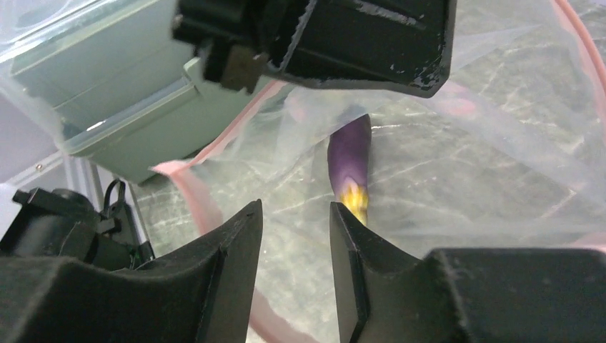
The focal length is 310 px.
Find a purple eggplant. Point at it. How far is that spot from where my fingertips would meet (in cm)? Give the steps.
Where the fingertips would meet: pixel (296, 209), depth ≈ 14.9 cm
Purple eggplant: pixel (350, 139), depth ≈ 32.3 cm
Ahead = object depth - fingertip depth = 32.3 - 14.9 = 17.4 cm
Right of the fingertips ≈ 4.9 cm
Down from the fingertips ≈ -5.0 cm
Distance = sqrt(ahead^2 + right^2 + down^2) = sqrt(17.4^2 + 4.9^2 + (-5.0)^2) = 18.8 cm
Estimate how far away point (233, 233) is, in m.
0.101
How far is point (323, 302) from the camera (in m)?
0.308
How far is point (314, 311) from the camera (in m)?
0.305
